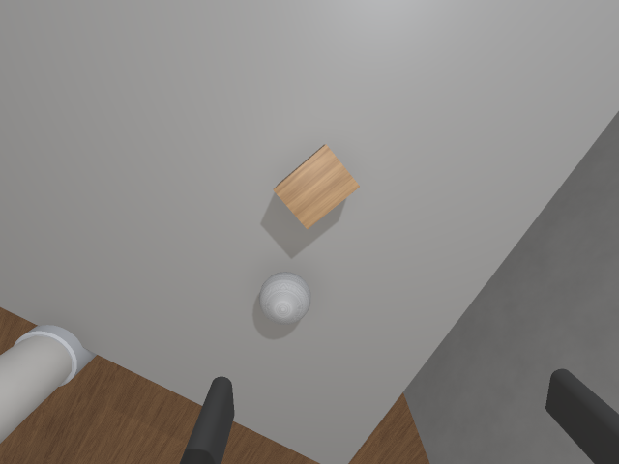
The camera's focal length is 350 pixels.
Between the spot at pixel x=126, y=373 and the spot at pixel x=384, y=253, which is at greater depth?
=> the spot at pixel x=126, y=373
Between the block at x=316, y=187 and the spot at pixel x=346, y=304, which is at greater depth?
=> the spot at pixel x=346, y=304
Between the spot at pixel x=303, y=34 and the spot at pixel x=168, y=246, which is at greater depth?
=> the spot at pixel x=168, y=246
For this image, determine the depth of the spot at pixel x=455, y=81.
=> 41.5 centimeters
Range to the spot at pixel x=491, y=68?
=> 41.1 centimeters
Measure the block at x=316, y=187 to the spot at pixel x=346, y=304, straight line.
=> 19.0 centimeters
